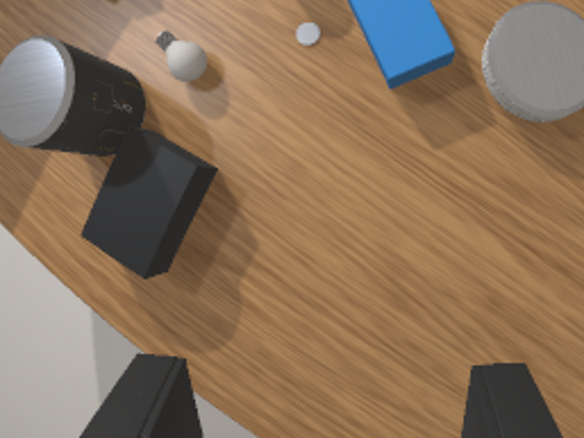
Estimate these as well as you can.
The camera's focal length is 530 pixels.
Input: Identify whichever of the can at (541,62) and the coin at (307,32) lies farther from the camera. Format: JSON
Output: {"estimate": "coin"}
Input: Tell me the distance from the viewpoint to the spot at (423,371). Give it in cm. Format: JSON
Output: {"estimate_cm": 37.9}
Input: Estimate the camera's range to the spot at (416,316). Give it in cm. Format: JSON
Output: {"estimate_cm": 37.9}
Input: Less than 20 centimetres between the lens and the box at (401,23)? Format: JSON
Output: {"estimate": false}
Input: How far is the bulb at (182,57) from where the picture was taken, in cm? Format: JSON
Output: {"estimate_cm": 37.6}
